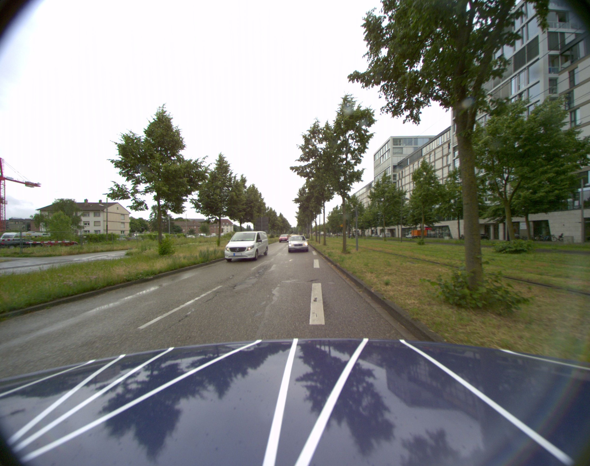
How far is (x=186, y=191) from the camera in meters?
13.2

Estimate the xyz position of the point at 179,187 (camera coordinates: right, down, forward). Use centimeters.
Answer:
(-696, -283, 1235)

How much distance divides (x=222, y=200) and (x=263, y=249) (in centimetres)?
1297

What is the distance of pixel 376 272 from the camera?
27.6ft

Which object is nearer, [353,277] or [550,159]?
[353,277]

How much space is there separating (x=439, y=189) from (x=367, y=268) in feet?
59.7

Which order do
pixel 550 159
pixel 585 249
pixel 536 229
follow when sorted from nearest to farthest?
pixel 550 159 → pixel 585 249 → pixel 536 229

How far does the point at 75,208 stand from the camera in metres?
53.9

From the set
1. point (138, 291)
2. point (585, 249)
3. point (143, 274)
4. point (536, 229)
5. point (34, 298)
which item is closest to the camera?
point (34, 298)

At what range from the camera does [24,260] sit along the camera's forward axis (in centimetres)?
1396

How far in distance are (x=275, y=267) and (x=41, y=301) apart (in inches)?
294

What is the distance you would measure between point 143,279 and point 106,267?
2.49 meters

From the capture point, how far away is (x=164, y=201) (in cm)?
1415

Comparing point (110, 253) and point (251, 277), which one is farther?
point (110, 253)

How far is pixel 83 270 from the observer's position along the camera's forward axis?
843cm

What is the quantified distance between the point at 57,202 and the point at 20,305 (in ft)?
240

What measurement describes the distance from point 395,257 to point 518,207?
18.8m

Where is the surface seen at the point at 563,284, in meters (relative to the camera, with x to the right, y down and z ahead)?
(8.06, 1.49, 6.24)

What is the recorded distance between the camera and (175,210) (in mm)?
15211

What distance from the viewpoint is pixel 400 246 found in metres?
24.1

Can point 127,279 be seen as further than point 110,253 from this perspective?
No

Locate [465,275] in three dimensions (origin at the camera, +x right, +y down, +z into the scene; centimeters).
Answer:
(313, 75, 383)

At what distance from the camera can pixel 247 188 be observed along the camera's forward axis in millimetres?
33985
